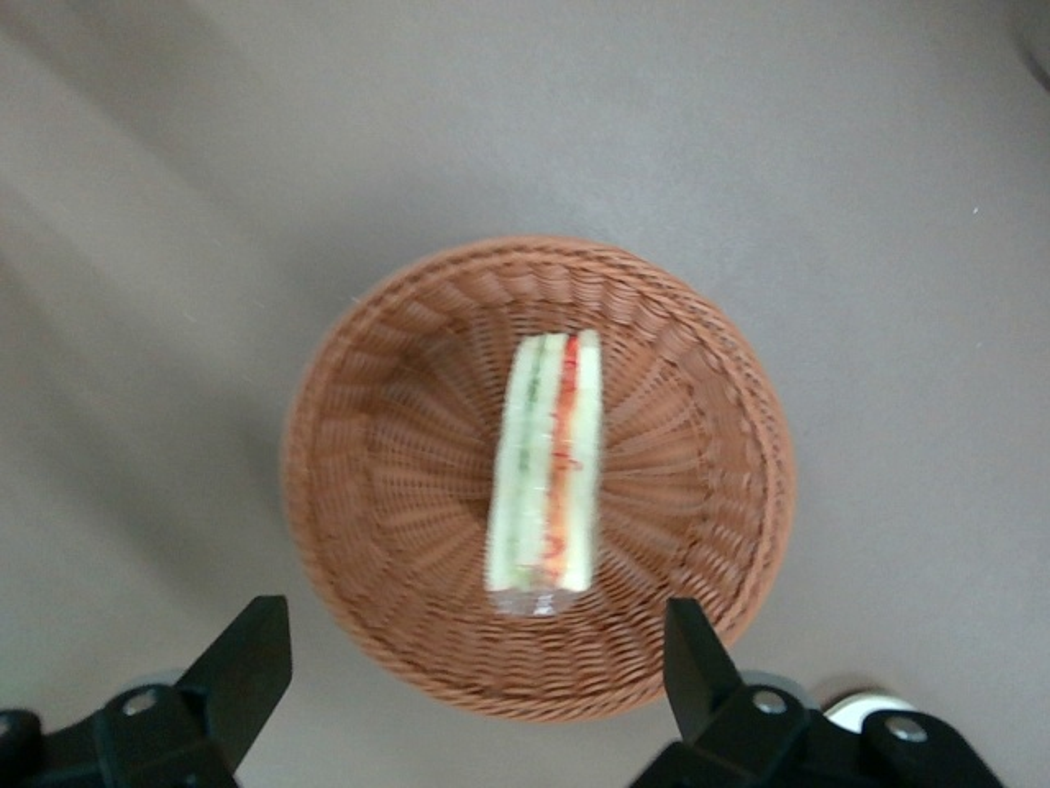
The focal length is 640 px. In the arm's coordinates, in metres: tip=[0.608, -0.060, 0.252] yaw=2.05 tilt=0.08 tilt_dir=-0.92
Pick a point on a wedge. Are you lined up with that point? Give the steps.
Wedge: pixel (548, 476)
Where the gripper would land: (528, 449)
Offset right in the image ~ 0.011 m
Offset up in the image ~ -0.012 m
Image right, in the arm's axes = (cos(yaw), sin(yaw)) = (cos(2.05), sin(2.05)) = (-0.461, 0.887)
Image up, in the arm's axes = (-sin(yaw), cos(yaw)) = (-0.887, -0.461)
Move = offset right * image right + offset up * image up = 0.011 * (-0.461, 0.887) + (-0.012) * (-0.887, -0.461) = (0.006, 0.015) m
Goal = tip + move = (0.608, -0.060) + (0.006, 0.015) = (0.614, -0.045) m
Distance to move = sqrt(0.006**2 + 0.015**2) = 0.016 m
Lined up (within 0.02 m)? 0.016 < 0.02, so yes
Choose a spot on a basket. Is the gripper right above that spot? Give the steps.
Basket: pixel (378, 494)
Where the gripper would land: (528, 449)
Offset right in the image ~ -0.104 m
Offset up in the image ~ -0.051 m
Image right, in the arm's axes = (cos(yaw), sin(yaw)) = (cos(2.05), sin(2.05)) = (-0.461, 0.887)
Image up, in the arm's axes = (-sin(yaw), cos(yaw)) = (-0.887, -0.461)
Move = offset right * image right + offset up * image up = -0.104 * (-0.461, 0.887) + (-0.051) * (-0.887, -0.461) = (0.093, -0.069) m
Goal = tip + move = (0.608, -0.060) + (0.093, -0.069) = (0.701, -0.129) m
Distance to move = sqrt(0.093**2 + (-0.069)**2) = 0.116 m
Lined up (within 0.02 m)? 0.116 >= 0.02, so no
